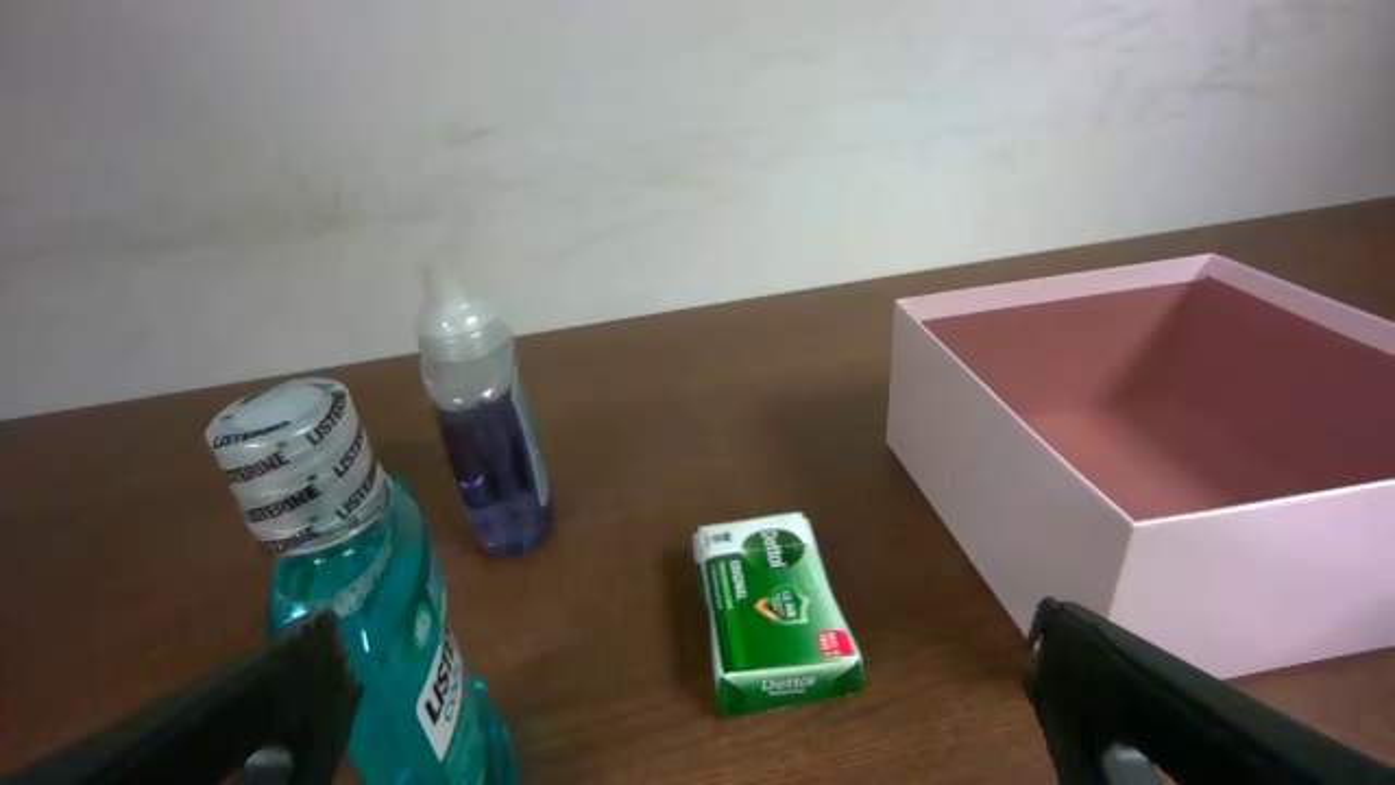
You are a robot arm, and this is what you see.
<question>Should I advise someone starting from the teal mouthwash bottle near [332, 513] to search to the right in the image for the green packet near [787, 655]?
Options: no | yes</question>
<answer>yes</answer>
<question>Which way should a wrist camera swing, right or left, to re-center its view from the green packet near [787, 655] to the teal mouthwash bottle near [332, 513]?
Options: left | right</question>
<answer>left</answer>
